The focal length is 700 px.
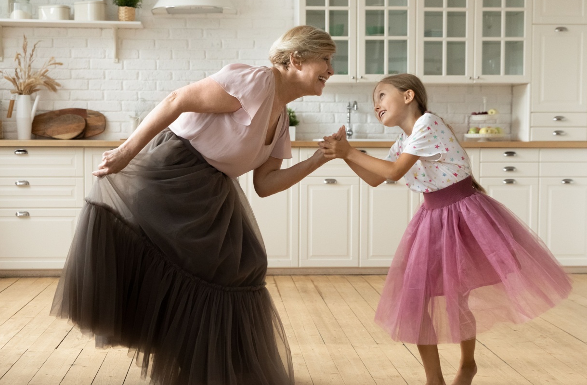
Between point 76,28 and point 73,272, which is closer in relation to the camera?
point 73,272

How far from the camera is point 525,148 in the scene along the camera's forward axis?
4.73 metres

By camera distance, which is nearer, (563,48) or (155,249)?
(155,249)

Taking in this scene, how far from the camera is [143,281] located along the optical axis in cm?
221

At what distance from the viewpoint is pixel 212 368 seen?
2209 mm

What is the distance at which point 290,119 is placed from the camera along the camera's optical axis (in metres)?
5.00

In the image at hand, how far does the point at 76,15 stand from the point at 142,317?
10.9ft

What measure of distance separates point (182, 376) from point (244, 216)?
22.3 inches

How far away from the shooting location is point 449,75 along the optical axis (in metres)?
4.97

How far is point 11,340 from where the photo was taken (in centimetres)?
313

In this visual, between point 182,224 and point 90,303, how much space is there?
36 cm

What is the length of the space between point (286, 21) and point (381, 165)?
3.13 meters

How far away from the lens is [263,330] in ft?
7.77

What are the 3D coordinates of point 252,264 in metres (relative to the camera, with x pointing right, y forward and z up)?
(-0.13, 2.32, -0.24)

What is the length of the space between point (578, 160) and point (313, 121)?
1.93 metres

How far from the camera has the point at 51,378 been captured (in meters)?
2.61

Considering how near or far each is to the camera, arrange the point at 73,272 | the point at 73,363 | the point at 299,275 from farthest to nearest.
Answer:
the point at 299,275, the point at 73,363, the point at 73,272

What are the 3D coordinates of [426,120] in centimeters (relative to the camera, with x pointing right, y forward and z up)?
(45, 235, 25)

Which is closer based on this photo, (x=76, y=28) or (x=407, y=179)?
(x=407, y=179)

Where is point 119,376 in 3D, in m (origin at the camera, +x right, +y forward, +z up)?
(-0.65, 2.65, -0.69)

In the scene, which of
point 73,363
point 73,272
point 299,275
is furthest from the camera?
point 299,275

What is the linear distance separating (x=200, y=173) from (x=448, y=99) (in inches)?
135

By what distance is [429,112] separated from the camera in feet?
7.87
